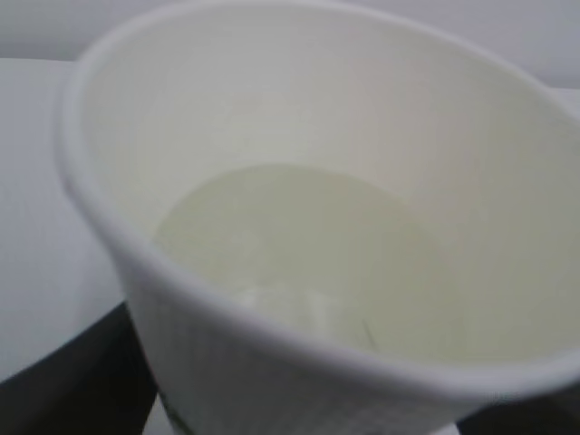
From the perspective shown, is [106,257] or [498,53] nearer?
[106,257]

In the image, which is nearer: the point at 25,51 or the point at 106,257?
the point at 106,257

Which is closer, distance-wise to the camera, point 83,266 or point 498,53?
point 83,266

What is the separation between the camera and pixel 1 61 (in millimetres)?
281

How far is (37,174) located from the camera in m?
0.213

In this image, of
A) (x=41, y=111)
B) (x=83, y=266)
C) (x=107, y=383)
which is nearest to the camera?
(x=107, y=383)

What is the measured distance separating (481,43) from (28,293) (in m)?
0.361

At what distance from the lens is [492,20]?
0.351 meters

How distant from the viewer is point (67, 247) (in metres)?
0.185

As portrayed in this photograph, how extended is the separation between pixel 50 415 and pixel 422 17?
35.0 centimetres

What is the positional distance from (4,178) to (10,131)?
0.038 metres

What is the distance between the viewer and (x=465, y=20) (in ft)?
1.137

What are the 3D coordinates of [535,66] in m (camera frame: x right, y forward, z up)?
(0.214, 0.393, 0.119)

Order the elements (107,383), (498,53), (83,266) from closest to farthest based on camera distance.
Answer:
(107,383) < (83,266) < (498,53)

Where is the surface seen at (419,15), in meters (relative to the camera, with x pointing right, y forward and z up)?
(0.096, 0.337, 0.140)

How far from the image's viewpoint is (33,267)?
175 millimetres

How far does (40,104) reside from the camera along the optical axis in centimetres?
25.4

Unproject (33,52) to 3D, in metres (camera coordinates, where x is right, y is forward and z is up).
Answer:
(-0.173, 0.304, 0.102)

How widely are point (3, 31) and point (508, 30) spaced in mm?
369

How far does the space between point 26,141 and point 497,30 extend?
1.125 feet

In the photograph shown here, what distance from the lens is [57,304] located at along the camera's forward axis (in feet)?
0.544

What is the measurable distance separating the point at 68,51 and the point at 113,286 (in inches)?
8.21

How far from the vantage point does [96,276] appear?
177 mm
